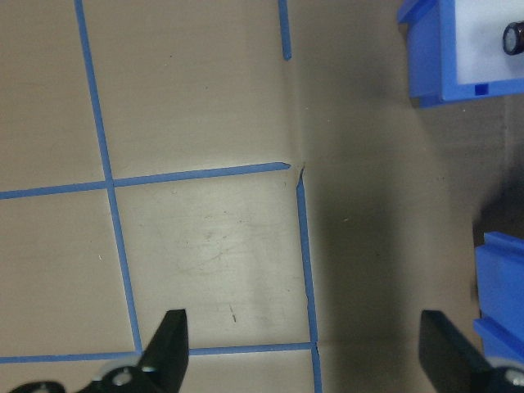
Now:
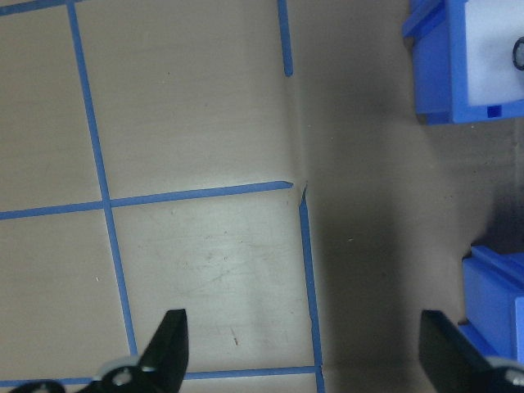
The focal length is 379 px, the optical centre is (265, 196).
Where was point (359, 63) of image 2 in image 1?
[356, 48]
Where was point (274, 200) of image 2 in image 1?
[272, 180]
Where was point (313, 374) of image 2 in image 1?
[309, 350]
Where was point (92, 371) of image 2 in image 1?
[94, 348]
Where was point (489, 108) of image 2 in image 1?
[476, 86]
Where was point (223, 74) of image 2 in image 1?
[224, 58]
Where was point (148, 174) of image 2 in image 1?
[150, 155]
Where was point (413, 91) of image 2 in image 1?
[407, 75]
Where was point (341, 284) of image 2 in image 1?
[337, 263]
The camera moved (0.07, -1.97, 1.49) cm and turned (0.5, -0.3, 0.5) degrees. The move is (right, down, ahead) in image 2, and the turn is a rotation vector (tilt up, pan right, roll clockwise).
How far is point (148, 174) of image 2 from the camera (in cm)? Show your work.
Same point in image 1: (150, 155)
Lens distortion: small
With the camera's turn undone = (150, 155) rotated by (-0.5, 0.3, -0.5) degrees = (152, 159)
Disparity in y = 159 - 174 = -15 px
Pixels from centre = 159 - 196 = -37 px
Depth = (focal length * move down - pixels from centre * move ahead) / disparity = (379 * (-1.97) - (-37) * 1.49) / (-15) = (-746.63 - (-55.13)) / (-15) = -691.5 / (-15) = 46.1 cm
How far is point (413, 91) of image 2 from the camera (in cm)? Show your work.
Same point in image 1: (407, 75)
Lens distortion: small
With the camera's turn undone = (407, 75) rotated by (-0.5, 0.3, -0.5) degrees = (408, 77)
Disparity in y = 77 - 91 = -14 px
Pixels from centre = 77 - 196 = -119 px
Depth = (focal length * move down - pixels from centre * move ahead) / disparity = (379 * (-1.97) - (-119) * 1.49) / (-14) = (-746.63 - (-177.31)) / (-14) = -569.32 / (-14) = 40.7 cm
